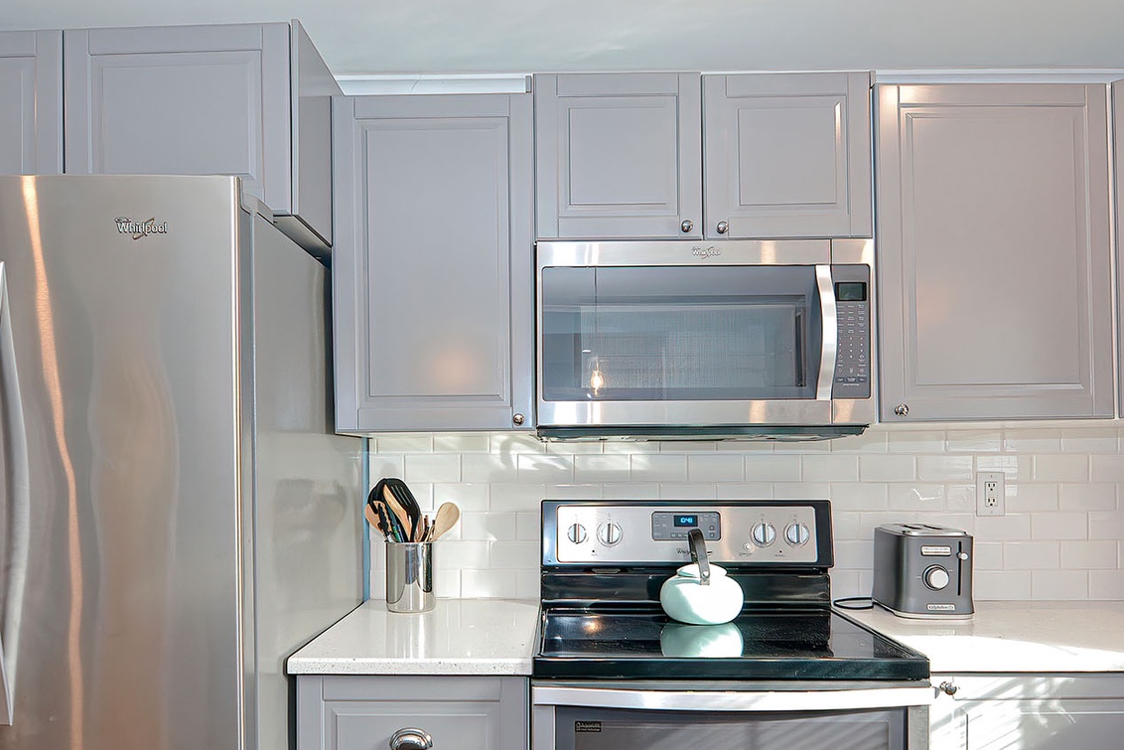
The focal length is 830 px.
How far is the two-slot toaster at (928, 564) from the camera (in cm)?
209.4
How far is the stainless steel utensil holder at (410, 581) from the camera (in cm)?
215.8
